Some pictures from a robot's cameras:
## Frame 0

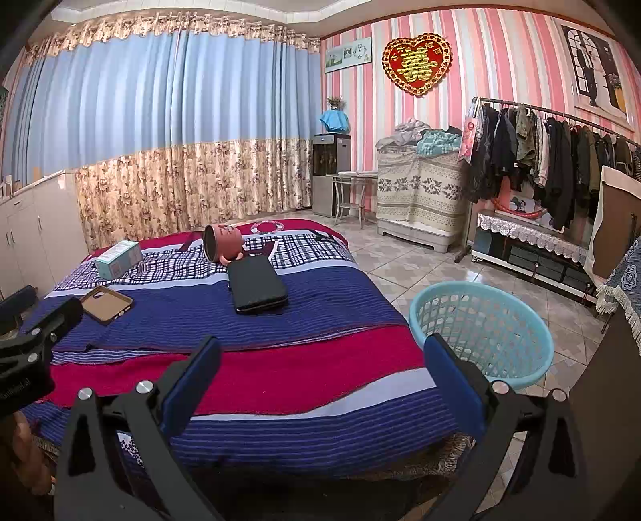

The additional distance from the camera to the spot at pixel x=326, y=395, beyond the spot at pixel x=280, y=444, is 5.1 cm.
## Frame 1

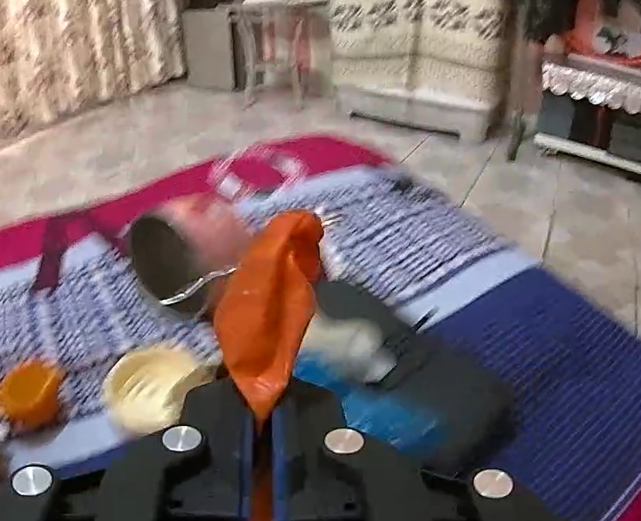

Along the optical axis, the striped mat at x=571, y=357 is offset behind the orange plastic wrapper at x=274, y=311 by 18.9 cm.
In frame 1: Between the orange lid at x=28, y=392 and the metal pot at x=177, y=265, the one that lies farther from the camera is the metal pot.
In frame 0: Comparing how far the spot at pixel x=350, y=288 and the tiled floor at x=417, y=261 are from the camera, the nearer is the spot at pixel x=350, y=288.
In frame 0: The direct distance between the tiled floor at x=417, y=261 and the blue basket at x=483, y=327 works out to 143.3 cm.
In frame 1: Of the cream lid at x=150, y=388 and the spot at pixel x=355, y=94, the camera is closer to the cream lid at x=150, y=388.
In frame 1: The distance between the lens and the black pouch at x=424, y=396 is 25.5 cm.
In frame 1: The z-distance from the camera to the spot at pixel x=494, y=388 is 25.7 cm.
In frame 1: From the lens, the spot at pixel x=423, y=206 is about 43.3 cm away.
